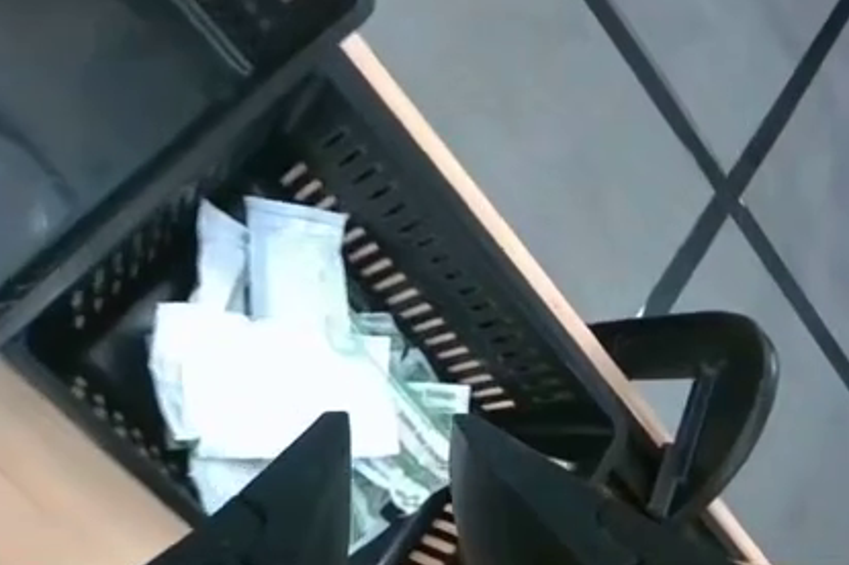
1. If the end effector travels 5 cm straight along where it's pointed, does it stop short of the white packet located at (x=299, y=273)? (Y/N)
Y
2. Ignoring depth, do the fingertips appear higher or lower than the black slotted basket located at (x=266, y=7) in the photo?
lower
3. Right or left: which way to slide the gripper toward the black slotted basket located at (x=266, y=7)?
left
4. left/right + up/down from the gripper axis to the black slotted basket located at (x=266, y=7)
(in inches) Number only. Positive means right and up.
-1.3, 3.0
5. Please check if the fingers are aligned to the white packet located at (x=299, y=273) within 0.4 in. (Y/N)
N
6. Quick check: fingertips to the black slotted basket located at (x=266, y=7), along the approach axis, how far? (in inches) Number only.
5.2
